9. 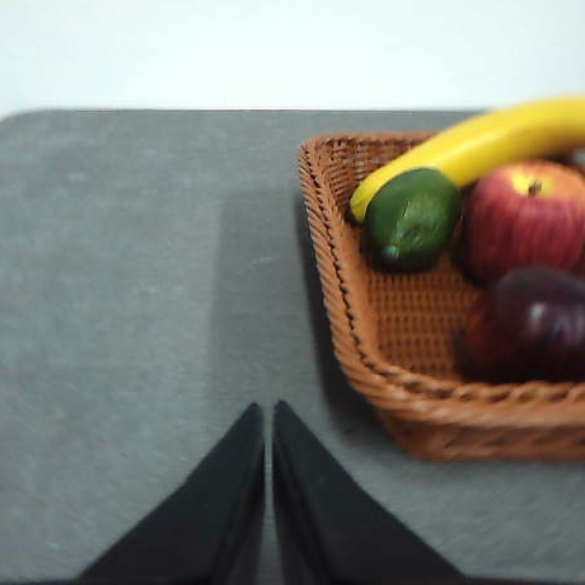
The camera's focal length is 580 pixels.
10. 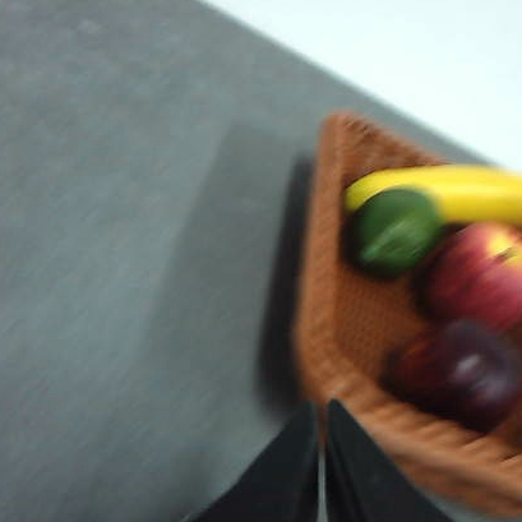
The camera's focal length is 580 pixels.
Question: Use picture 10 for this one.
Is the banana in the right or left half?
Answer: right

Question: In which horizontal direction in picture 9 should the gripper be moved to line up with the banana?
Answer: right

